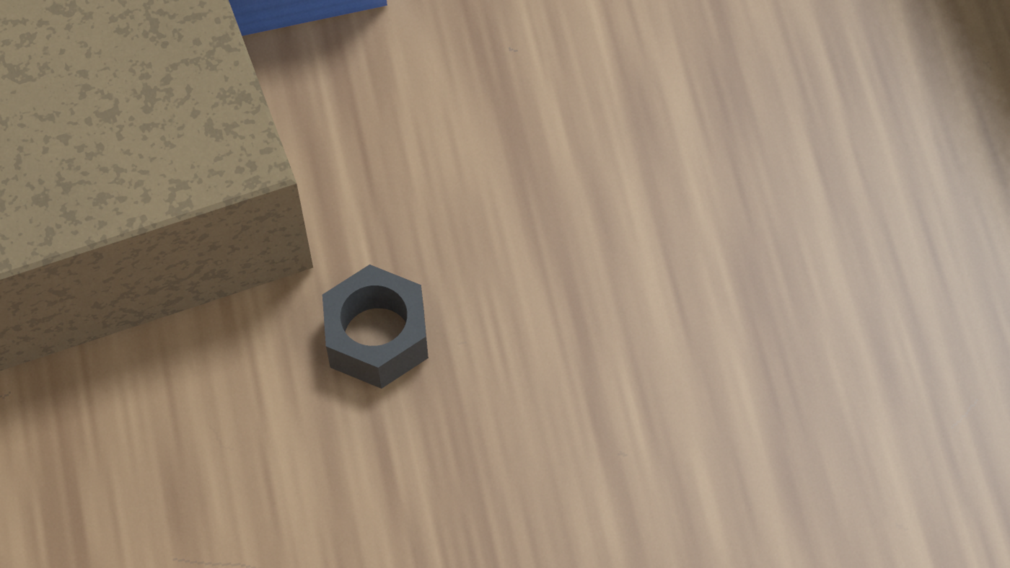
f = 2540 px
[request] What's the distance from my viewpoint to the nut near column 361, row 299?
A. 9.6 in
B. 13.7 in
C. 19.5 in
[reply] C
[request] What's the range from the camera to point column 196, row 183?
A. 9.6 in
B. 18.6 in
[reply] B
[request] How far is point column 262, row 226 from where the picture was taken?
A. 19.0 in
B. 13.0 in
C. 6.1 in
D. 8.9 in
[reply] A
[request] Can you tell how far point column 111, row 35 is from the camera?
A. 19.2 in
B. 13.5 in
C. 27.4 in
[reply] A
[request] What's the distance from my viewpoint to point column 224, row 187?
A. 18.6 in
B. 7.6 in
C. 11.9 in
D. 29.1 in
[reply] A
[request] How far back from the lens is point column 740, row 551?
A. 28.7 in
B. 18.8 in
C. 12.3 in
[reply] B
